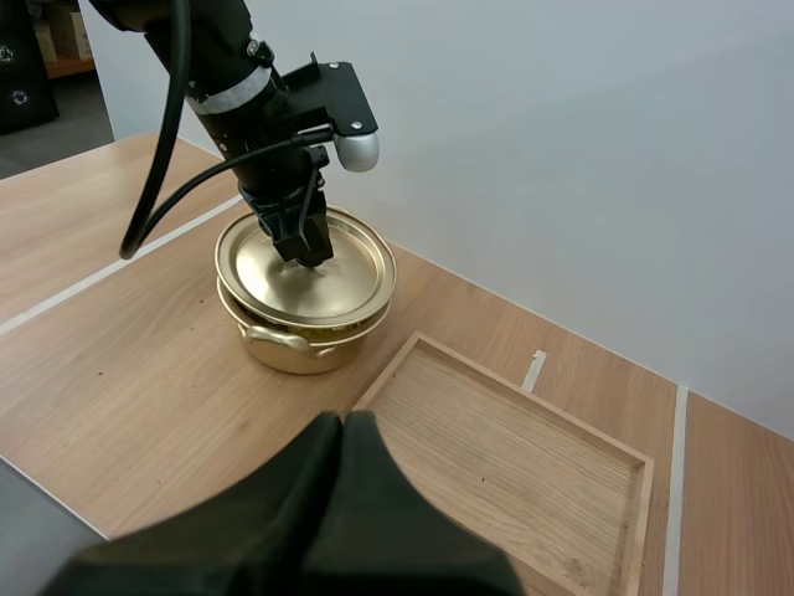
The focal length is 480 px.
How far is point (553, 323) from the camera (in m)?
0.600
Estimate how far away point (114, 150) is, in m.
0.683
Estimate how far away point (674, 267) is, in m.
0.494
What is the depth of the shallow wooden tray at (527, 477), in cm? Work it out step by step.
Physical size ≈ 25.9 cm
Edge pixels: (362, 399), (642, 554)
Size in pixels = √((642 - 362)² + (554 - 399)²) = 320 px
Distance = focal length × physical size / size in pixels = 480 × 25.9 / 320 = 38.9 cm
